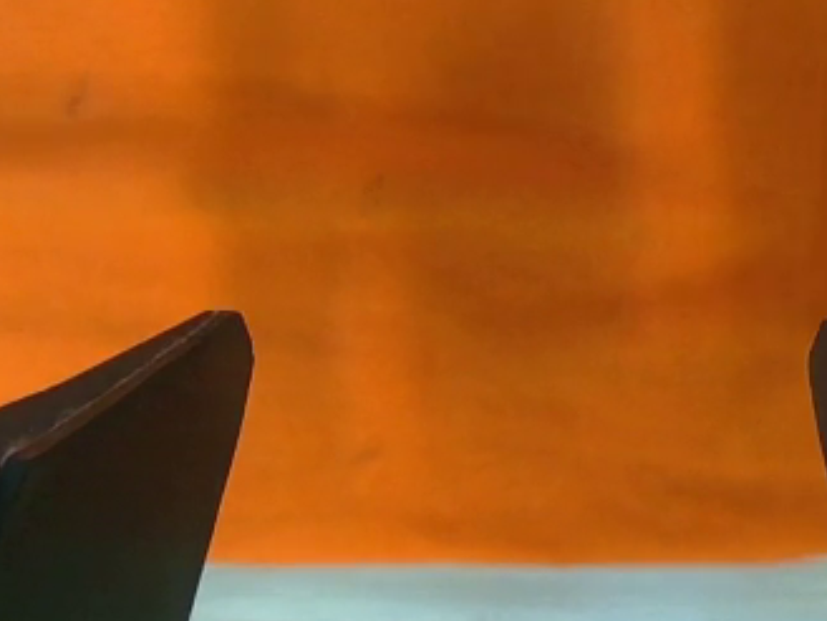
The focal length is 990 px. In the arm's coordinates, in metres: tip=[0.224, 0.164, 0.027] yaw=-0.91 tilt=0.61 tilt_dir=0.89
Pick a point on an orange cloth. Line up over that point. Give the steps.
Orange cloth: pixel (545, 16)
Spot straight below the gripper: (540, 307)
Gap right in the picture ~ 0.000 m
Gap up in the picture ~ 0.048 m
Picture right, in the arm's axes = (cos(yaw), sin(yaw)) = (cos(-0.91), sin(-0.91)) = (0.614, -0.790)
Picture up, in the arm's axes = (-sin(yaw), cos(yaw)) = (0.790, 0.614)
Move = gap right * picture right + gap up * picture up = 0.000 * (0.614, -0.790) + 0.048 * (0.790, 0.614) = (0.038, 0.029) m
Goal = tip + move = (0.224, 0.164) + (0.038, 0.029) = (0.262, 0.193) m
Length of the move = sqrt(0.038**2 + 0.029**2) = 0.048 m
Lined up already (within 0.02 m)? 0.048 >= 0.02, so no
